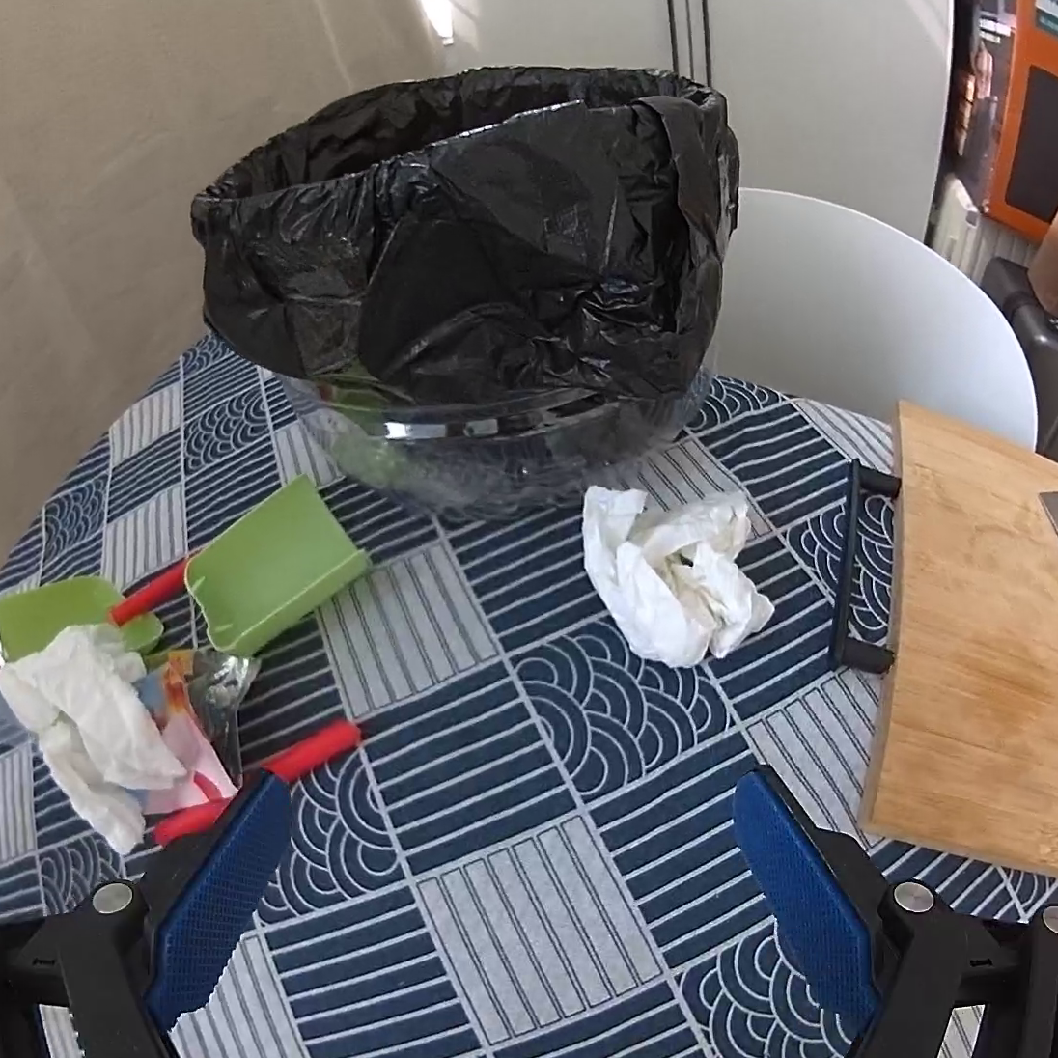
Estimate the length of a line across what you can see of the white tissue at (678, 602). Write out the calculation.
True size ≈ 6.3 cm
Edge pixels: (678, 509), (678, 666)
Apparent size = 666 - 509 = 157 px
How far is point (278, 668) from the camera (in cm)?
27.7
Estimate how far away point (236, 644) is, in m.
0.249
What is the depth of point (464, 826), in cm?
22.6
